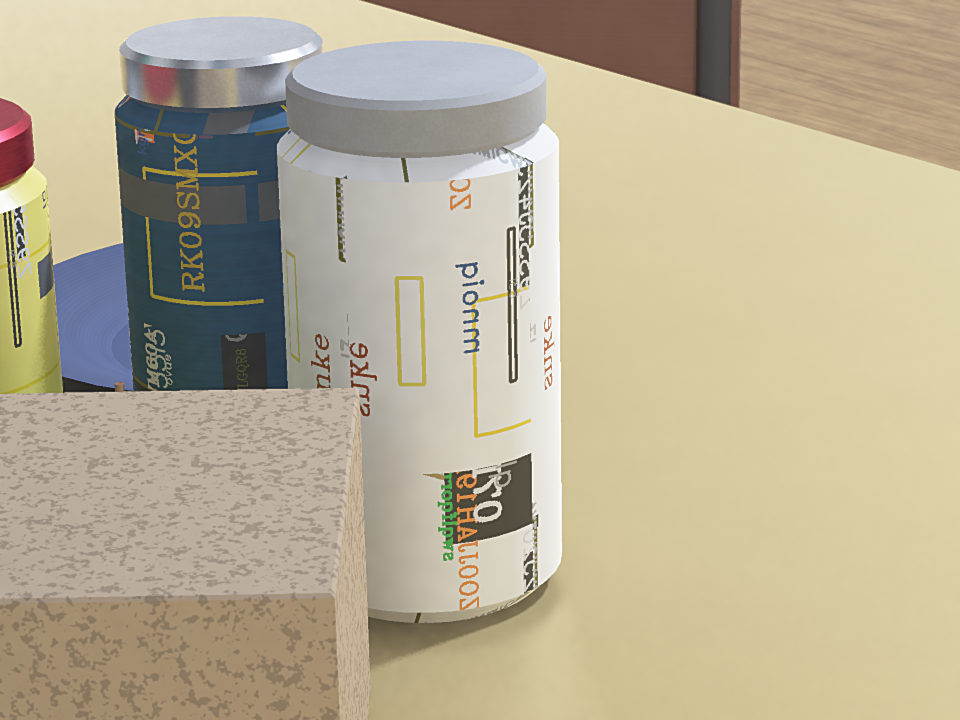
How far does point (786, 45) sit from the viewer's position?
532.2 centimetres

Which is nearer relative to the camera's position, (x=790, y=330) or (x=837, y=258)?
(x=790, y=330)

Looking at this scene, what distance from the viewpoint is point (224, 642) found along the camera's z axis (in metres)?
0.543

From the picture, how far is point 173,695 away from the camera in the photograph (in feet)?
1.795

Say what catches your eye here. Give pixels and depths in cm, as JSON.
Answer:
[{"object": "jar", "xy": [432, 309], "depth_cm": 68.0}]

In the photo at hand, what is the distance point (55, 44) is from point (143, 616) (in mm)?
862

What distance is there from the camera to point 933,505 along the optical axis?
0.786 m

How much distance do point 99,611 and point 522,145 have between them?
0.200 meters

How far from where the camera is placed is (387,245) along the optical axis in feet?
2.213

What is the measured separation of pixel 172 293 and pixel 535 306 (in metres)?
0.116

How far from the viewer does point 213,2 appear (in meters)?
1.449

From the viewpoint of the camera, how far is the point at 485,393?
692mm

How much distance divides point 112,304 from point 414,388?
28.5 centimetres

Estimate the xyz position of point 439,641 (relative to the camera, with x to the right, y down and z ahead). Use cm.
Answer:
(-1.1, 7.5, 70.7)

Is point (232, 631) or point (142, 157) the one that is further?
point (142, 157)

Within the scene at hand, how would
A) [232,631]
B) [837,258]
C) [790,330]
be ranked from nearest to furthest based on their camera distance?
[232,631] → [790,330] → [837,258]

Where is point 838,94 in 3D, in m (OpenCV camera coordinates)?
(0.673, -0.498, 4.950)

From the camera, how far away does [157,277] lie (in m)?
0.753
